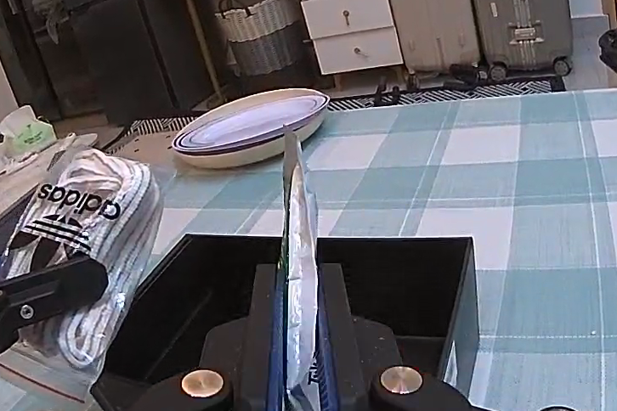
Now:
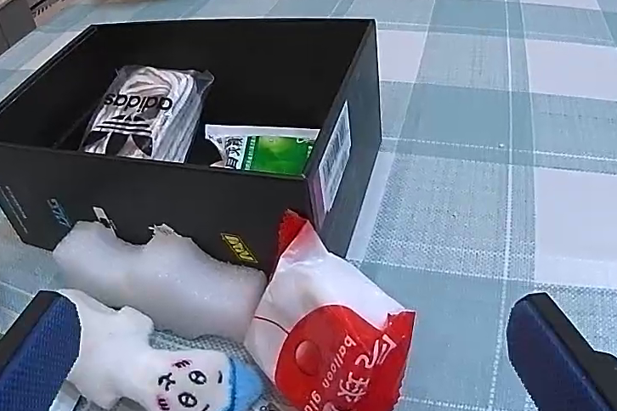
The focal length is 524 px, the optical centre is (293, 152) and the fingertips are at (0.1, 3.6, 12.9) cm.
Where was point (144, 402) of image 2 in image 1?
out of view
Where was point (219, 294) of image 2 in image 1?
out of view
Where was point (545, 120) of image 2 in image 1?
out of view
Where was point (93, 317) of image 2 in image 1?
out of view
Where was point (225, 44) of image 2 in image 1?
[329, 263]
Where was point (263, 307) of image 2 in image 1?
out of view
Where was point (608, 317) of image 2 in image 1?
out of view
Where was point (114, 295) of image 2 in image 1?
out of view
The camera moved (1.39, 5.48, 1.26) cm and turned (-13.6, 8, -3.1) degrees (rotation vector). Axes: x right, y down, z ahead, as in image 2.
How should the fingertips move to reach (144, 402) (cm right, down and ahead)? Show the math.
In image 1: out of view, so can't triangulate
Depth ≈ 17.3 cm
Right of the camera ≈ -5.5 cm
Down from the camera ≈ 9.3 cm
From the fingertips = (right, down, depth) − fingertips = (-5.5, 9.3, 17.3) − (0.1, 3.6, 12.9) = (-5.6, 5.7, 4.4) cm
Between the fingers? no
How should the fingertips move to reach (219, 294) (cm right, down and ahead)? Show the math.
In image 1: out of view, so can't triangulate
Depth ≈ 20.9 cm
Right of the camera ≈ -3.1 cm
Down from the camera ≈ 5.8 cm
From the fingertips = (right, down, depth) − fingertips = (-3.1, 5.8, 20.9) − (0.1, 3.6, 12.9) = (-3.2, 2.2, 8.0) cm
Between the fingers? no
